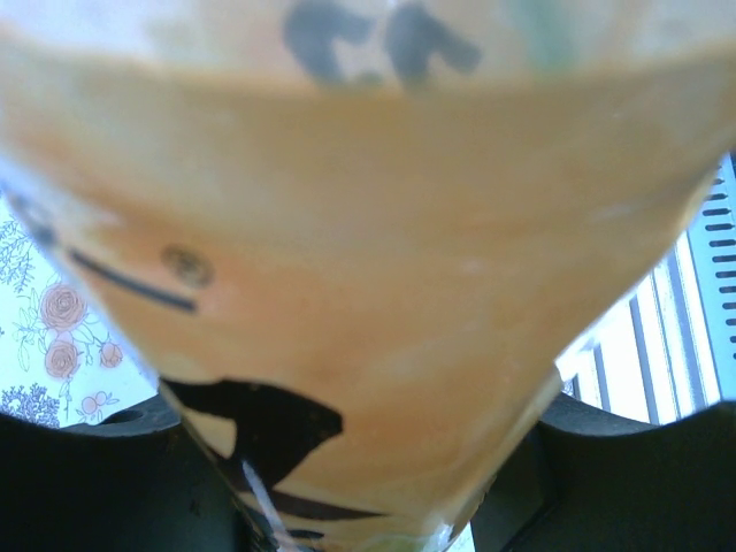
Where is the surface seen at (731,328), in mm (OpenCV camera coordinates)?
(250, 35, 302)

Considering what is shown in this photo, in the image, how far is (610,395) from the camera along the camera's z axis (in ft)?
0.989

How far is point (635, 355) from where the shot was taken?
0.999ft

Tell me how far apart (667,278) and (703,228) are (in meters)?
0.045

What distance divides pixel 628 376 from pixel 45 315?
430 mm

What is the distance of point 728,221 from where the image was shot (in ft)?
1.031

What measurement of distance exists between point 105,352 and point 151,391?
0.162ft

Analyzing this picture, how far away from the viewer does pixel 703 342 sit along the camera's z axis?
0.302 m

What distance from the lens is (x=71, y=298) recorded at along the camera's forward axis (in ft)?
1.136

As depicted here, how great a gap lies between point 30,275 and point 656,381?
0.469m

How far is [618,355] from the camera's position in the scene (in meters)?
0.305

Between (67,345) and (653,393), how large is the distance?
1.389 ft

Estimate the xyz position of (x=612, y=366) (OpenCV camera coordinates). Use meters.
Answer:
(0.170, 0.061, 0.305)

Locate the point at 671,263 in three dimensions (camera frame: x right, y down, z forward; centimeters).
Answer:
(21.6, -0.9, 31.3)

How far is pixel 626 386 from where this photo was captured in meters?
0.302

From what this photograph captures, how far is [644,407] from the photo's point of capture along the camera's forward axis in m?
0.298

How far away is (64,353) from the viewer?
339mm

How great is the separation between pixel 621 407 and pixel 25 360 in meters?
0.434
